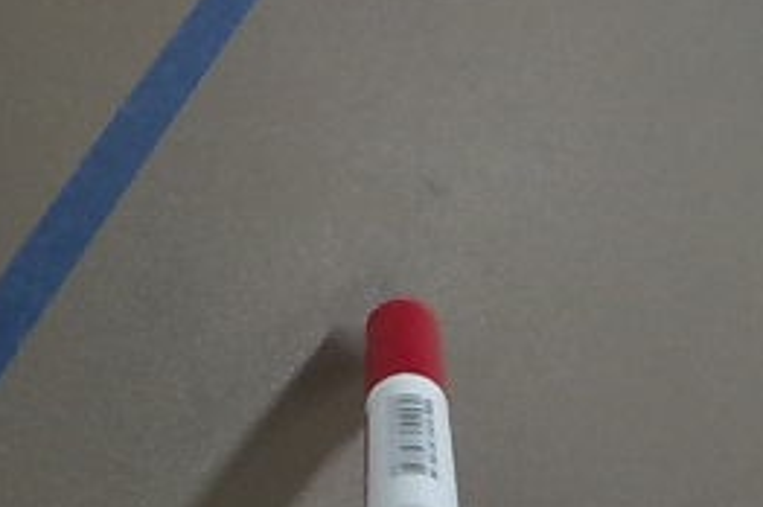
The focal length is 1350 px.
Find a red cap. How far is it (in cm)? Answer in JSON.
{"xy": [400, 336], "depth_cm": 25.9}
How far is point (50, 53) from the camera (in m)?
0.266
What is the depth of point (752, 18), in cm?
37.7
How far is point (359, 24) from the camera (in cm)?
30.7
